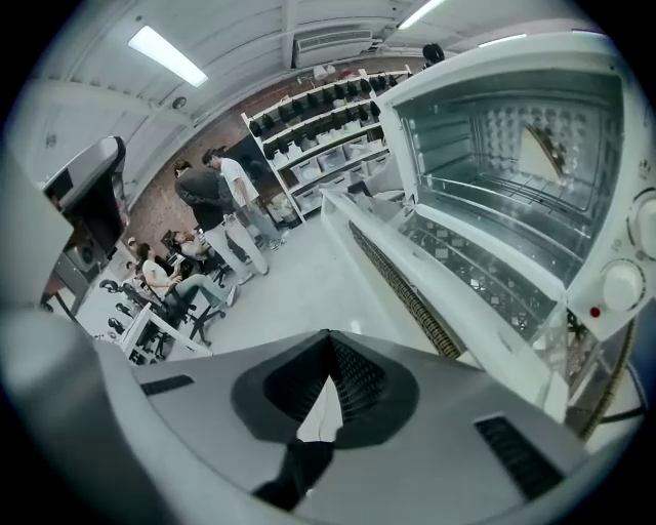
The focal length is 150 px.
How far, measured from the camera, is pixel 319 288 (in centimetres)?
139.8

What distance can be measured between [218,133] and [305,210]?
7.822ft

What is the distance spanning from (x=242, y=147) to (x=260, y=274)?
83.36 inches

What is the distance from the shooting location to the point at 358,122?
6.882 feet

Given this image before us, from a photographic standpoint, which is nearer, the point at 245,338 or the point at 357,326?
the point at 357,326

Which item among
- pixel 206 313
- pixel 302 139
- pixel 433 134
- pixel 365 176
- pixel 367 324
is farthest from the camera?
pixel 365 176

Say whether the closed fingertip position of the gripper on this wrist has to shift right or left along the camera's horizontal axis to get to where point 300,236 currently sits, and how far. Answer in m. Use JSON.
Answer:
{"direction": "left", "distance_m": 0.473}

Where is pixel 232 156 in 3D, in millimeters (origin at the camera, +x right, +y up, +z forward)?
(-1661, 1717, 2071)

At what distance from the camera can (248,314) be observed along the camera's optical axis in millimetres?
1514

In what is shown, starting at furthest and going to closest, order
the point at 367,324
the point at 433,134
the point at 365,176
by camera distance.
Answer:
the point at 365,176, the point at 367,324, the point at 433,134

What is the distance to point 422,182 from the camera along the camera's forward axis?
29.4cm

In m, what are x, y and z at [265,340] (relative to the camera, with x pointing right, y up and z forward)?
(-0.552, -0.703, 1.172)

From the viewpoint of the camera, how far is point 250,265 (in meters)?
2.41

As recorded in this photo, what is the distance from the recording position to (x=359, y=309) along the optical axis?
1.08 meters

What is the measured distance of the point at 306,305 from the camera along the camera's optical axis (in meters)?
1.30

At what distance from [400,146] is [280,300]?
153.3 cm

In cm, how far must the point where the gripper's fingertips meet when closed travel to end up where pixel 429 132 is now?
40.3

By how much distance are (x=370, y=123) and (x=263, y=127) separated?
69.71 inches

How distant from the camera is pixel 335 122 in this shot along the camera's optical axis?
6.691 feet

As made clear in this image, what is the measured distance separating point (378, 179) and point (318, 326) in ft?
3.59

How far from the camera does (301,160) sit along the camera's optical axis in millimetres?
2334

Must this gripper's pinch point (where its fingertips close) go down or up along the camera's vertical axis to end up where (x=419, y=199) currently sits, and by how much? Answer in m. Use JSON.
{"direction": "up", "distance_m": 0.187}

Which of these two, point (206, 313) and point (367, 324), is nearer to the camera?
point (367, 324)

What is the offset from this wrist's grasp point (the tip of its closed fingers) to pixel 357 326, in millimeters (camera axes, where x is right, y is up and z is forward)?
(182, -403, 872)

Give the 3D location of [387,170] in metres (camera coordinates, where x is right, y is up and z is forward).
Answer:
(0.337, 0.518, 0.816)

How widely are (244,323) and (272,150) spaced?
8.038ft
